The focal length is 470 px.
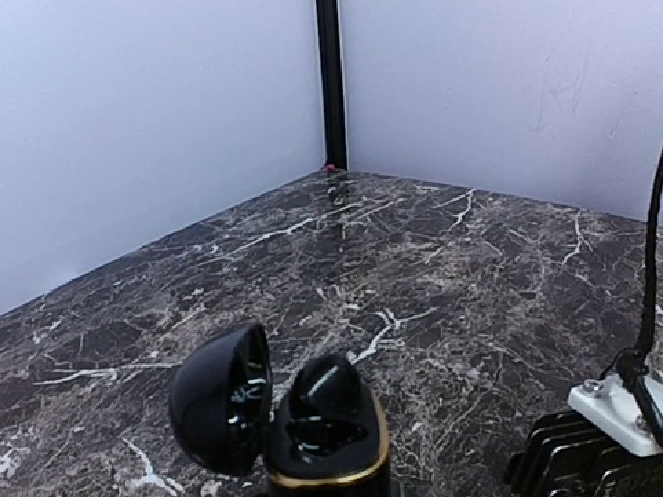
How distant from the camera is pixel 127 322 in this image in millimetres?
428

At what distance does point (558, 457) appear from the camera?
0.110m

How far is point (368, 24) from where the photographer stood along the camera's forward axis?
81.0cm

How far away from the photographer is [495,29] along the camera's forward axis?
676 mm

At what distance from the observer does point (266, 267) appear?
51.8cm

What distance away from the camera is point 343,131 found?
3.045 ft

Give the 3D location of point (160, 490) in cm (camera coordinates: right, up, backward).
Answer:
(-10.3, -14.6, -24.7)

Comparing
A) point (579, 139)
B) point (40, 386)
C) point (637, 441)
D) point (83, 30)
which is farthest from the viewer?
point (579, 139)

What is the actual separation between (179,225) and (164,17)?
0.308 m

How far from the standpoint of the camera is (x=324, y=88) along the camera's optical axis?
890mm

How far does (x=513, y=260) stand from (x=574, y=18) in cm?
41.2

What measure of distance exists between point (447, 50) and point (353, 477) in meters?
0.792

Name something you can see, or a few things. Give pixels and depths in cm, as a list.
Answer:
- glossy black earbud (328,390): 9.4 cm
- black charging case (328,479): 6.8 cm

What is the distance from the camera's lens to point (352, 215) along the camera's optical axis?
648mm

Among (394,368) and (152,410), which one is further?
(394,368)

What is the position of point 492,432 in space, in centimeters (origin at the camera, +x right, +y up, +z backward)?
(10.5, -11.8, -27.7)

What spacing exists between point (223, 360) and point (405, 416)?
243 mm

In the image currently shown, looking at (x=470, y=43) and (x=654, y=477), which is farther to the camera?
(x=470, y=43)
